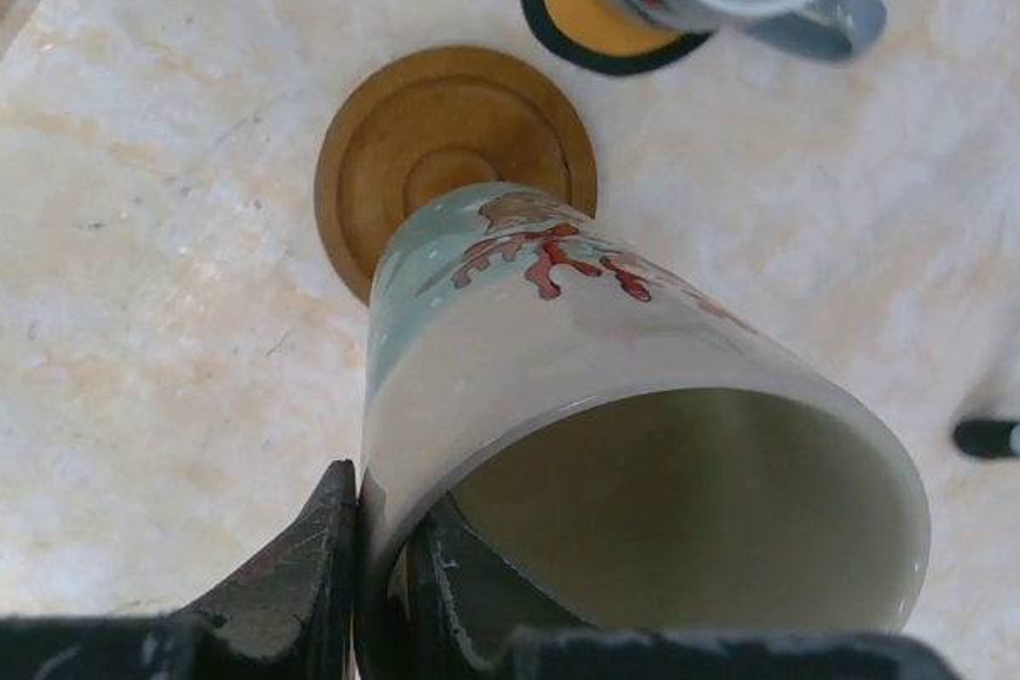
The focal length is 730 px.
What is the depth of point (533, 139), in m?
0.280
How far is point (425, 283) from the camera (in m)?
0.160
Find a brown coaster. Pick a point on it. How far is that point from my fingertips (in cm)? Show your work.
Where the fingertips would meet: at (388, 475), depth ≈ 14.9 cm
Brown coaster: at (454, 119), depth ≈ 27.7 cm
Forward = object depth - fingertip depth = 27.7 - 14.9 = 12.8 cm
Right of the fingertips ≈ 2.1 cm
Down from the fingertips ≈ -11.7 cm
Total distance = √(forward² + right² + down²) = √(12.8² + 2.1² + (-11.7)²) = 17.5 cm
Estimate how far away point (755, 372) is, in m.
0.099
